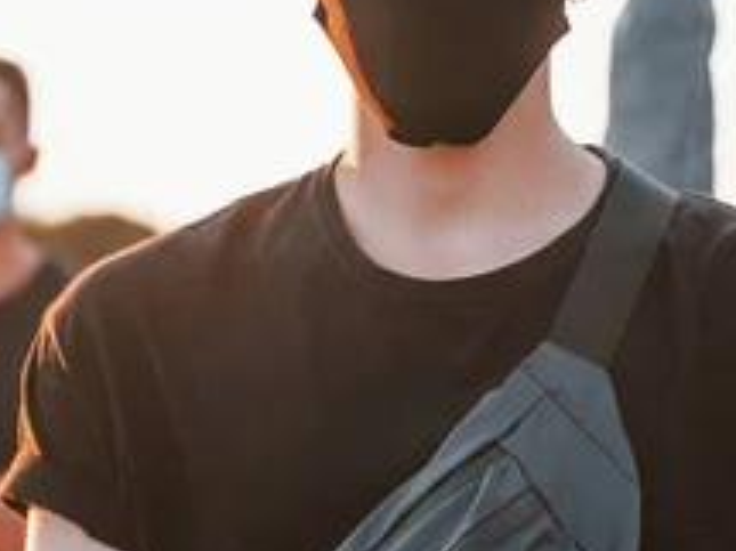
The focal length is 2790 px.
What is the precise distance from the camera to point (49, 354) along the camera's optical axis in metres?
2.43

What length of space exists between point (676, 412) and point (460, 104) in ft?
1.09

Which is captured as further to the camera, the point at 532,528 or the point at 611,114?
the point at 611,114

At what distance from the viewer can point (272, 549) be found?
7.64ft

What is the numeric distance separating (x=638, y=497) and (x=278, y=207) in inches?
16.6

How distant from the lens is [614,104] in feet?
13.0

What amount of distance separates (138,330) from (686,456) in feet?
1.57

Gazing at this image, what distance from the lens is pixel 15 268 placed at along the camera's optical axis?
6.08 m

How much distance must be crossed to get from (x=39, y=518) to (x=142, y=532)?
10 cm

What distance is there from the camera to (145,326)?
2390 mm

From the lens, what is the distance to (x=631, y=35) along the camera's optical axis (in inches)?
154

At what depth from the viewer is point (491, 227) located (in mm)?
2383

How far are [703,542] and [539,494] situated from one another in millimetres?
149

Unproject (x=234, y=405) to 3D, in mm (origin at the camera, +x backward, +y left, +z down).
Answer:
(-2347, 111, 109)

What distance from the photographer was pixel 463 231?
239 cm

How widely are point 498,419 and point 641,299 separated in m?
0.17

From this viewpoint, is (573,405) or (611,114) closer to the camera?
(573,405)

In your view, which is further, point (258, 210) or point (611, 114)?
point (611, 114)

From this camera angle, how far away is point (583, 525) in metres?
2.24

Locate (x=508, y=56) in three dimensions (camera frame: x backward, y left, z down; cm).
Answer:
(-240, -12, -19)

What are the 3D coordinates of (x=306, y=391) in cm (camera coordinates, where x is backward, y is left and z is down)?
(-233, 5, 10)
